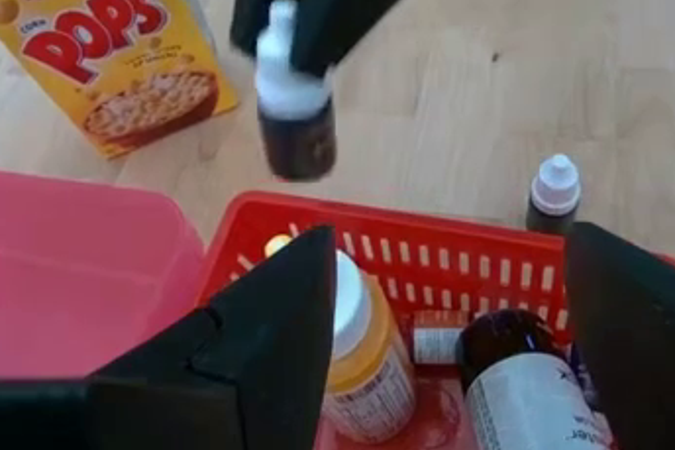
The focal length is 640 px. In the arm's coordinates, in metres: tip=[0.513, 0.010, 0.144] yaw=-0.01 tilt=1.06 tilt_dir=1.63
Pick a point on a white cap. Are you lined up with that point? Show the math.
White cap: pixel (289, 112)
Going straight down, the gripper lands at: (466, 418)
Offset right in the image ≈ -0.033 m
Offset up in the image ≈ 0.042 m
Image right, in the arm's axes = (cos(yaw), sin(yaw)) = (cos(-0.01), sin(-0.01)) = (1.000, -0.010)
Image up, in the arm's axes = (-sin(yaw), cos(yaw)) = (0.010, 1.000)
Move = offset right · image right + offset up · image up = -0.033 · (1.000, -0.010) + 0.042 · (0.010, 1.000) = (-0.033, 0.042) m
Goal = tip + move = (0.513, 0.010) + (-0.033, 0.042) = (0.480, 0.052) m
Length of the move = √((-0.033)² + 0.042²) = 0.053 m
Lined up (within 0.02 m)? 0.053 ≥ 0.02, so no
